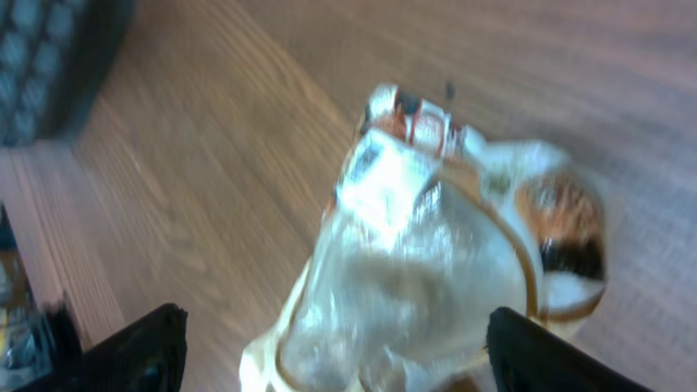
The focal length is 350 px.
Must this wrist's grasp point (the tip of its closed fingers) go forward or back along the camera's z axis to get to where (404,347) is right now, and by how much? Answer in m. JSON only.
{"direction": "forward", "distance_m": 0.055}

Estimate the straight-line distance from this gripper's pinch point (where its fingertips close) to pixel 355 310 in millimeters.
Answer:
68

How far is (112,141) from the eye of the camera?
351 mm

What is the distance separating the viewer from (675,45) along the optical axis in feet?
0.461

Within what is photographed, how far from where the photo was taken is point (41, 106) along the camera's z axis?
1.138ft

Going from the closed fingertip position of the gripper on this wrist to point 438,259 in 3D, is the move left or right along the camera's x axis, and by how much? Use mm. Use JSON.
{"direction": "right", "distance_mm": 39}

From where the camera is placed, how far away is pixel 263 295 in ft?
0.792

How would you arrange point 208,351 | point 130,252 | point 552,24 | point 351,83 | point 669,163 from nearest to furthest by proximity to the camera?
point 669,163, point 552,24, point 351,83, point 208,351, point 130,252

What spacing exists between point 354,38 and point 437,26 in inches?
2.00

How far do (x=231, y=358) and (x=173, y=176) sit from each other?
15.4cm

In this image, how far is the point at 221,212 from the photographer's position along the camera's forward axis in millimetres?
266

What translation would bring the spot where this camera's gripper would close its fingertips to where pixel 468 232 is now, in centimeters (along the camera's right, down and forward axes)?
(5.0, -2.0, 4.6)

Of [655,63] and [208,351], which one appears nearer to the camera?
[655,63]

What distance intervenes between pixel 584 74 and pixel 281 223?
18.4 centimetres

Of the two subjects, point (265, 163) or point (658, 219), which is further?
point (265, 163)

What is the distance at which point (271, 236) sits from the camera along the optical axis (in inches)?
9.44

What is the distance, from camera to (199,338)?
272 millimetres

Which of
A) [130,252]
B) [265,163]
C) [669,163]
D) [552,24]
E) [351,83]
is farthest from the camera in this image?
[130,252]

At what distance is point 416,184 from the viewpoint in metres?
0.149

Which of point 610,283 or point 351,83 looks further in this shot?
point 351,83

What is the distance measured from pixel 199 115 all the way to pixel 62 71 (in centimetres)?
17.1

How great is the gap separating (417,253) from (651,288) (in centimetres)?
9.3

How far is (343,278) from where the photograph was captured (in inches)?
6.44

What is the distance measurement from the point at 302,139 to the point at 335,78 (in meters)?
0.044

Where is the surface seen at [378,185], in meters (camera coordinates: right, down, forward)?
(0.015, -0.004, 0.158)

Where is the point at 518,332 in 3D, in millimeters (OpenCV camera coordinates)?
(39, 31, 80)

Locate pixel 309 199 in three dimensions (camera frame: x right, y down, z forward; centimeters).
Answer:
(-2.3, 0.3, 22.6)
